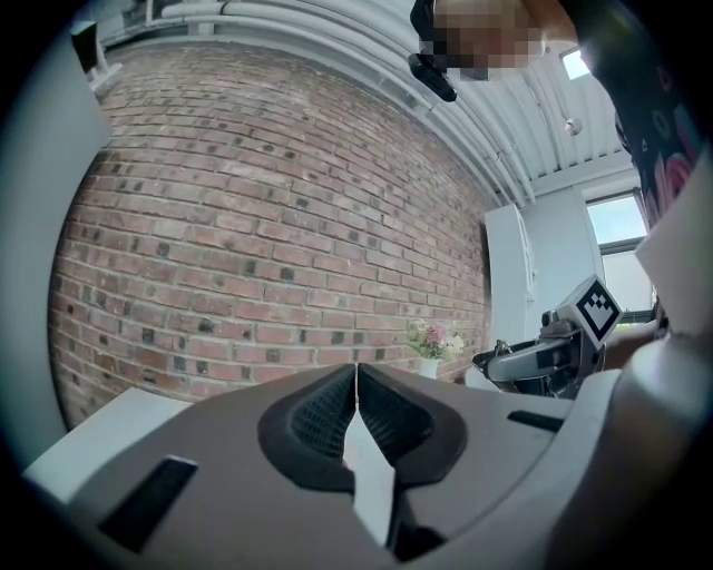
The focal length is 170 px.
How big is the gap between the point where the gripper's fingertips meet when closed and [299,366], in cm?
45.4

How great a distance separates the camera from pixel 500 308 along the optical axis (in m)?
1.006

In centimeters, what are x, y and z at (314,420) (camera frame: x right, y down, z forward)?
(-1.8, 6.2, 6.1)

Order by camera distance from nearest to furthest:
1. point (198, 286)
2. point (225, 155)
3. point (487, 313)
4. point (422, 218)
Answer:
point (198, 286)
point (225, 155)
point (422, 218)
point (487, 313)

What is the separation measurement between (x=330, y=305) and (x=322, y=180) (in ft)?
1.495

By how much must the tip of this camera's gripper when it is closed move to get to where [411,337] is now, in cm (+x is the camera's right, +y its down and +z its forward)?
(17.6, 13.2, 40.9)

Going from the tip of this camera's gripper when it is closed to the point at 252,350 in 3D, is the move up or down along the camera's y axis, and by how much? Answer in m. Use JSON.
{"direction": "down", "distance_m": 0.141}

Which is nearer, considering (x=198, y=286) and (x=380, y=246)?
(x=198, y=286)

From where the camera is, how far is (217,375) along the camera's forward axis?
0.355m

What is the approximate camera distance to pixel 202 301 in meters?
0.360

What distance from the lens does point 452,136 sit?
44.91 inches

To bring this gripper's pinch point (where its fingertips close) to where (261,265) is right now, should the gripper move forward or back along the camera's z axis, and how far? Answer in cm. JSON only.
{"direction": "forward", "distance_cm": 33.7}

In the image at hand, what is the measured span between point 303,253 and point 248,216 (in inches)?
7.99

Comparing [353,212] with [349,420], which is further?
[353,212]

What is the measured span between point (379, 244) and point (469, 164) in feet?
5.754

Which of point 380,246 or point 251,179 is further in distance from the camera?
point 380,246

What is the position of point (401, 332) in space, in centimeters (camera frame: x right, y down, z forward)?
(19.6, 21.5, 67.9)

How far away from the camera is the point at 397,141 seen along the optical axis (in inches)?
32.13

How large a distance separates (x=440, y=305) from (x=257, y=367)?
0.847m

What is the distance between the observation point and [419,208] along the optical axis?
81.9 cm

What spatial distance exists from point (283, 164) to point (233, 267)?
396 mm

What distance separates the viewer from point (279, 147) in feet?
1.606

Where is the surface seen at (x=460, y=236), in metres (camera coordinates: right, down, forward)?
(0.716, -0.306, 1.015)

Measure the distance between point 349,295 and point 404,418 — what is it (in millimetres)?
519

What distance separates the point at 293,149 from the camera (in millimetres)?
517

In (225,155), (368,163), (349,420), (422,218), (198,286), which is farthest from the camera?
(422,218)

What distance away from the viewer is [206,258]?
1.225 feet
